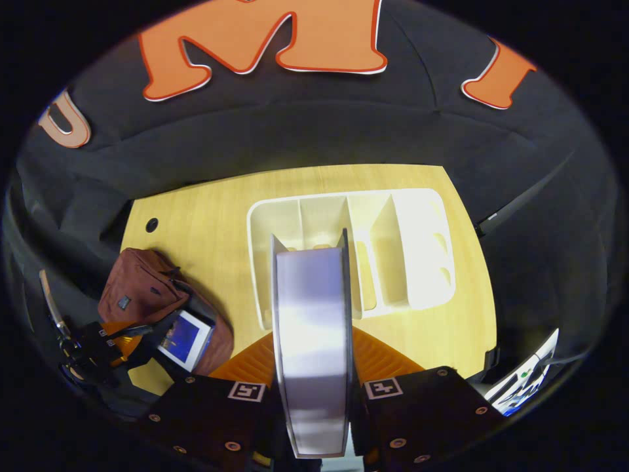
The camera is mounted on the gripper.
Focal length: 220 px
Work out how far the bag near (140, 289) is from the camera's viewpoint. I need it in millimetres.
350
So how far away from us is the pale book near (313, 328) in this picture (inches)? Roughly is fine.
3
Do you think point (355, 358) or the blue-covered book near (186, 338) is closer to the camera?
point (355, 358)
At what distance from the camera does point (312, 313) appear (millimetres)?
90
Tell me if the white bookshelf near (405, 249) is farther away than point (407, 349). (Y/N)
N
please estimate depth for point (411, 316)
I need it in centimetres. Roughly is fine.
41
